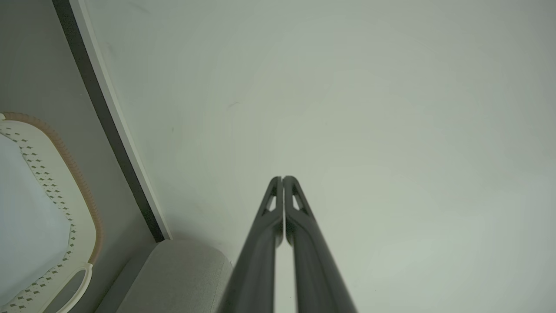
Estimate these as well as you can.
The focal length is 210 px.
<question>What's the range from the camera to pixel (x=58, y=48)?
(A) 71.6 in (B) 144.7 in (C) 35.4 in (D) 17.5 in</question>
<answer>D</answer>
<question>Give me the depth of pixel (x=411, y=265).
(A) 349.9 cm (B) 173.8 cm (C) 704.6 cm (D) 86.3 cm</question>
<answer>D</answer>
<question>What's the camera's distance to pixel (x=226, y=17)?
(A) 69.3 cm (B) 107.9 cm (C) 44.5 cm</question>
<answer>C</answer>
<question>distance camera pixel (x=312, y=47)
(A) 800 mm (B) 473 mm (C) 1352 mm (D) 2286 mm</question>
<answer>B</answer>
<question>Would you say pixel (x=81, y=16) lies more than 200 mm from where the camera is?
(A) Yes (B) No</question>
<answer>A</answer>
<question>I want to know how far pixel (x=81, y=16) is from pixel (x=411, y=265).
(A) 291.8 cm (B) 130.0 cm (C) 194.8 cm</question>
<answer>B</answer>
